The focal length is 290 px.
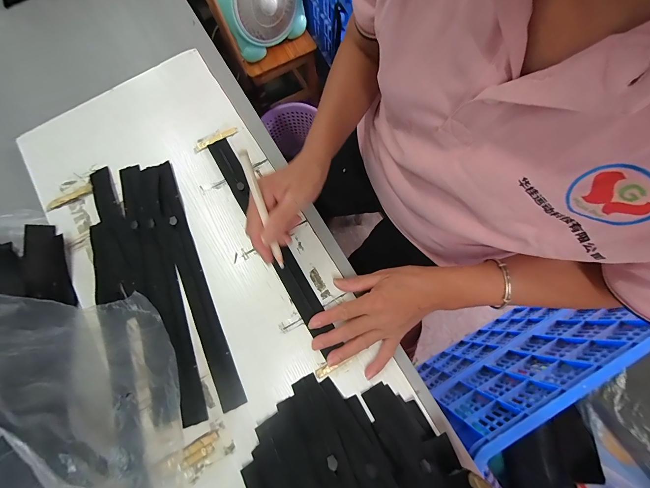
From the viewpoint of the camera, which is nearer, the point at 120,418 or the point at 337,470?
the point at 120,418

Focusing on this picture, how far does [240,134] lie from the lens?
0.440 meters

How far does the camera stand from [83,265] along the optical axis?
15.47 inches

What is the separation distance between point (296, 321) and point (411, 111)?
27.5 cm

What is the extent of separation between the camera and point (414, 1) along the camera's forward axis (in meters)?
0.217

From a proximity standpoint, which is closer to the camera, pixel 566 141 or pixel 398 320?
pixel 566 141

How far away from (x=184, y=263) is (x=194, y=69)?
34.8 cm

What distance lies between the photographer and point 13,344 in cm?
24.6

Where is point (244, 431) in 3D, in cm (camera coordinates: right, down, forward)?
(-9.6, 22.3, 34.2)

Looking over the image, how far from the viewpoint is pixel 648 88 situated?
5.05 inches

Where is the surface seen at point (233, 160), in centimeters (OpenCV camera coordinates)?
(-14.2, -13.0, 44.4)

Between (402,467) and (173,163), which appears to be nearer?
(402,467)

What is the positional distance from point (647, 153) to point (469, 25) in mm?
132

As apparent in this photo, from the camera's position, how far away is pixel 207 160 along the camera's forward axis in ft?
1.405

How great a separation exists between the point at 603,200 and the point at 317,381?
0.320 m

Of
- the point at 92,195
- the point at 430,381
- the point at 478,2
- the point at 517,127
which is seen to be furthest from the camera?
the point at 430,381

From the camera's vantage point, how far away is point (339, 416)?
0.332 metres

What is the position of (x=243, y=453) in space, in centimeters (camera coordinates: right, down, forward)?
(-9.5, 24.5, 33.5)

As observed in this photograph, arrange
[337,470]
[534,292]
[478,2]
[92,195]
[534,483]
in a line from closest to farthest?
[478,2] → [337,470] → [534,292] → [92,195] → [534,483]

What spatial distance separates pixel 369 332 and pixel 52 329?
33.2cm

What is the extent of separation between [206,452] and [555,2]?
0.491 meters

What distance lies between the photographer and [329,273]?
38.5 centimetres

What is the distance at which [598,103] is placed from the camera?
5.64 inches
